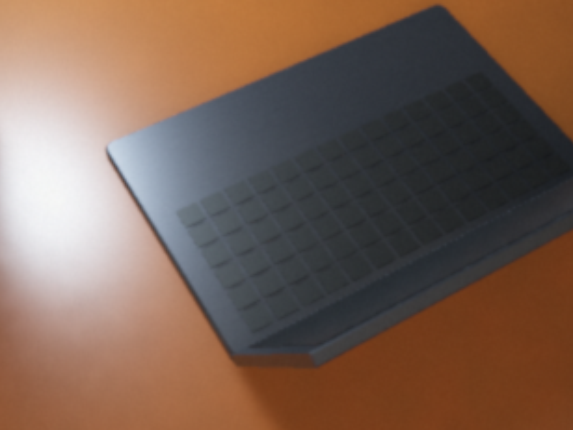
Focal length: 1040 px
From where the picture was taken, the laptop at (369, 188) is about 0.74 metres away.
From the lens, the spot at pixel (140, 283) is about 0.71 metres away.
The distance from the spot at pixel (306, 343) to the laptop at (369, 188) is 0.23 metres.
From the look of it, the spot at pixel (302, 250) is 0.71 metres from the camera.
Of the pair the spot at pixel (306, 343) and the spot at pixel (374, 265), the one farther out is the spot at pixel (374, 265).
In this image, the depth of the spot at pixel (300, 133) is roughly 0.77 metres.
